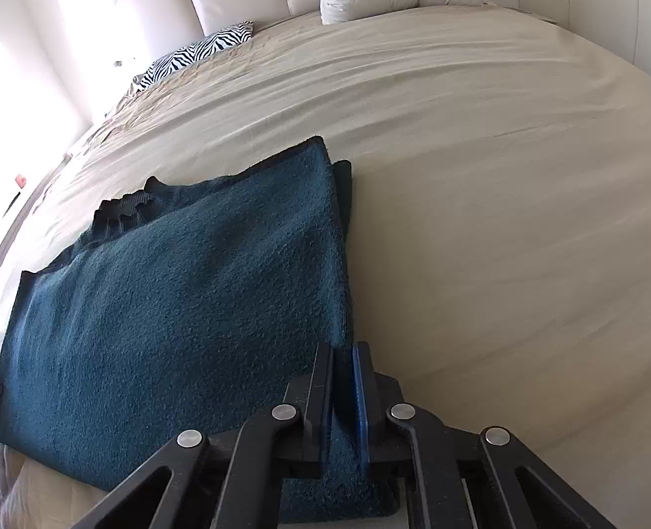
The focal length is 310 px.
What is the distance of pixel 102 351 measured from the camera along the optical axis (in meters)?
0.173

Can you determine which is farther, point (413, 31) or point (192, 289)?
point (413, 31)

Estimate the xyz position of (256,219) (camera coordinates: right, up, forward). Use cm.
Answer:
(-4.9, 3.2, 21.3)

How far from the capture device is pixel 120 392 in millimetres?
149

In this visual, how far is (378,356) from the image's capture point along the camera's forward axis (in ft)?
0.469

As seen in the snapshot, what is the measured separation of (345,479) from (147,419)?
0.375 feet

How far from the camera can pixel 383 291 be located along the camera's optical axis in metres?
0.164

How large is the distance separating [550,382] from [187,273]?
220mm

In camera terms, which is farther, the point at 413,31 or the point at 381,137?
the point at 413,31

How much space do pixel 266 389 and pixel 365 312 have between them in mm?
65

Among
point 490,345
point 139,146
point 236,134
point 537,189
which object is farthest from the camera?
point 139,146

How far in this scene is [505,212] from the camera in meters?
0.169

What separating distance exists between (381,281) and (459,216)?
0.066m

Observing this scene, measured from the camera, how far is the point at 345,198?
20.8cm

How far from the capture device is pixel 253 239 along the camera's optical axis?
0.654 feet

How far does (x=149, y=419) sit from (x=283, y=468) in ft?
0.391

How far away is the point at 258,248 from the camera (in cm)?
19.1

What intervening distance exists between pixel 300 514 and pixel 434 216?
0.584 feet

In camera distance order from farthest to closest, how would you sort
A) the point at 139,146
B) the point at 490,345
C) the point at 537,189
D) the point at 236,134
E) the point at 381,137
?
the point at 139,146 → the point at 236,134 → the point at 381,137 → the point at 537,189 → the point at 490,345

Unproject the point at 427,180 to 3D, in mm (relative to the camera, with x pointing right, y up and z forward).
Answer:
(71, 59, 201)

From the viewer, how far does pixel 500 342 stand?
125mm

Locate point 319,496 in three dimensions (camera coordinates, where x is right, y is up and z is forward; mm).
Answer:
(-4, -93, 98)

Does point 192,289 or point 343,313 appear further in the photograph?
point 192,289
